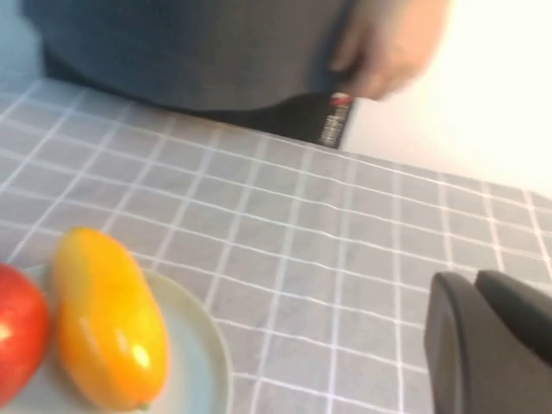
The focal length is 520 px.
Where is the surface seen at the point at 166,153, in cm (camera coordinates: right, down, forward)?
(-9.6, -5.5, 48.8)

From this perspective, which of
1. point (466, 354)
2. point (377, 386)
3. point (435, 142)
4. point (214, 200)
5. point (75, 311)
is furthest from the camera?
point (435, 142)

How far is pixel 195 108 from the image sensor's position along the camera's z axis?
512 mm

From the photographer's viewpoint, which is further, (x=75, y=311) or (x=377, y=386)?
(x=377, y=386)

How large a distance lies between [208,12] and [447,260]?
0.302 metres

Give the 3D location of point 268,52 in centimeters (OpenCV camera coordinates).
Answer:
(0.0, -14.6, 47.4)

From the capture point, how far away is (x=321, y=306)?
396 millimetres

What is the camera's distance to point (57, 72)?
534 millimetres

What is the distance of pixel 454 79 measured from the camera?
0.613 meters

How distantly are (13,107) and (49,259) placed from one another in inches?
7.55

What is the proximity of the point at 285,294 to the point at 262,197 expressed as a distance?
111 millimetres

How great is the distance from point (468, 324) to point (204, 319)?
277mm

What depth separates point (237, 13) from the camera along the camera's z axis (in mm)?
447

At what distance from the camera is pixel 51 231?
0.391 metres

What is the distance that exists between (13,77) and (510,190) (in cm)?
53.6

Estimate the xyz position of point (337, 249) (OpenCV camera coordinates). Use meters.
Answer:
(0.060, 0.032, 0.447)

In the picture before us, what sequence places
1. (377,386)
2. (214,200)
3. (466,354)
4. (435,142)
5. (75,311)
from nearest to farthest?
(466,354) < (75,311) < (377,386) < (214,200) < (435,142)

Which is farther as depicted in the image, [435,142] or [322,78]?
[435,142]

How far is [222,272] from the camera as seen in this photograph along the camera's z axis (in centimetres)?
39.9

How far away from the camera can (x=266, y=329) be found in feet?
1.208

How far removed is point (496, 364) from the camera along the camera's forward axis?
3.07 inches

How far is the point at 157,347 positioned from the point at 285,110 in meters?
0.324

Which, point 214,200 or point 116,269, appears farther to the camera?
point 214,200
